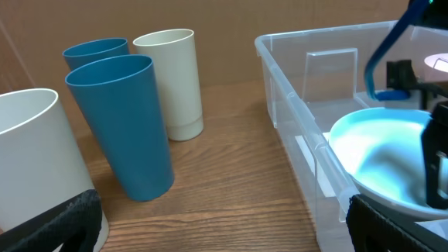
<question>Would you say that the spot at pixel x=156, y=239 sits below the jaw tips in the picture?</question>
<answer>yes</answer>
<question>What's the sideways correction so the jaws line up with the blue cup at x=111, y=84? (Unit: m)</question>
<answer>left: 0.105</answer>
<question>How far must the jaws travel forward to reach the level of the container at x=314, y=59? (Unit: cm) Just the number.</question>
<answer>36.3</answer>
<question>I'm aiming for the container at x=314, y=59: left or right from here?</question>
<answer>right</answer>
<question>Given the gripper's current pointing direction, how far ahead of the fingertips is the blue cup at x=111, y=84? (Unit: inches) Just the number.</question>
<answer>5.8</answer>
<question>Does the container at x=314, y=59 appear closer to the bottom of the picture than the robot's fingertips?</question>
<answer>no</answer>
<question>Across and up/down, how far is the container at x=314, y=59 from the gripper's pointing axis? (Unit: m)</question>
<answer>right: 0.152, then down: 0.034</answer>
